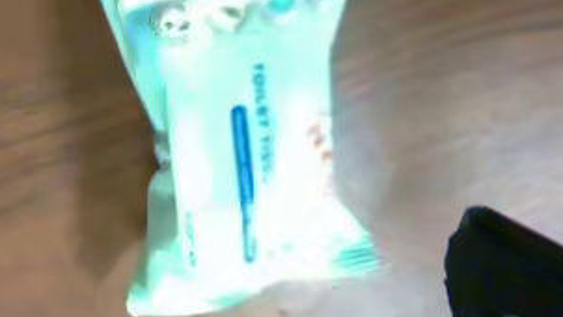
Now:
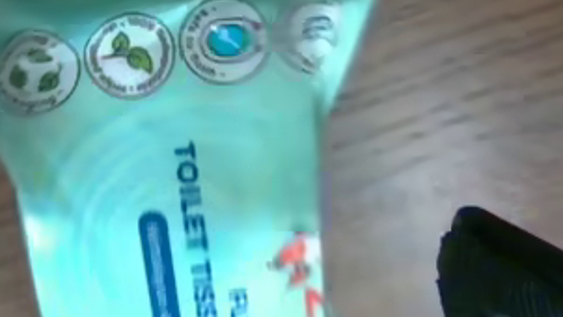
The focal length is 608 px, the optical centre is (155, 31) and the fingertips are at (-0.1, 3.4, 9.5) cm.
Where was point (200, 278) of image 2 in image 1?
[265, 145]
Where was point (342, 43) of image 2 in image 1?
[337, 6]
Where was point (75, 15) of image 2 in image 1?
out of view
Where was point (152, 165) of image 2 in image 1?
[240, 76]
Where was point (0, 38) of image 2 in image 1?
out of view
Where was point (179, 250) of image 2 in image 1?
[254, 128]
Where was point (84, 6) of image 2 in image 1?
out of view
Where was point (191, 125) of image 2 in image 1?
[261, 52]
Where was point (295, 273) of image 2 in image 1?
[317, 141]
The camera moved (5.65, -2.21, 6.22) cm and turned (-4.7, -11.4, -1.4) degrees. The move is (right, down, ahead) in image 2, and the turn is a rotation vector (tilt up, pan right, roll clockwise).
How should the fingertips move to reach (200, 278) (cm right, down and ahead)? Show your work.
Match in image 1: (265, 145)
Lens distortion: small
Corrected for the turn = (265, 145) rotated by (4.7, 11.4, 1.4) degrees = (392, 103)
Parallax in x = 392 - 200 = 192 px
Pixels from centre = 392 - 155 = 237 px
Depth = (focal length * move right - pixels from centre * move ahead) / parallax = (608 * 5.65 - 237 * 6.22) / 192 = (3435.2 - 1474.14) / 192 = 1961.06 / 192 = 10.2 cm
Right of the camera = (x - centre x) * depth / focal length = (200 - 155) * 10.2 / 608 = 0.8 cm
Down from the camera = (y - centre y) * depth / focal length = (278 - 31) * 10.2 / 608 = 4.1 cm
Offset = (right, down, depth) - fingertips = (0.8, 4.1, 10.2) - (-0.1, 3.4, 9.5) = (0.9, 0.7, 0.7) cm
Between the fingers? maybe
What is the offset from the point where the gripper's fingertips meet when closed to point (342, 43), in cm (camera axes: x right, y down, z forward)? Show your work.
Match in image 1: (337, 6)
Lens distortion: small
Corrected for the turn = (337, 6) rotated by (4.7, 11.4, 1.4) degrees = (482, -42)
Parallax in x = 482 - 342 = 140 px
Pixels from centre = 482 - 155 = 327 px
Depth = (focal length * move right - pixels from centre * move ahead) / parallax = (608 * 5.65 - 327 * 6.22) / 140 = (3435.2 - 2033.94) / 140 = 1401.26 / 140 = 10.0 cm
Right of the camera = (x - centre x) * depth / focal length = (342 - 155) * 10.0 / 608 = 3.1 cm
Down from the camera = (y - centre y) * depth / focal length = (43 - 31) * 10.0 / 608 = 0.2 cm
Offset = (right, down, depth) - fingertips = (3.1, 0.2, 10.0) - (-0.1, 3.4, 9.5) = (3.2, -3.2, 0.5) cm
Between the fingers? no
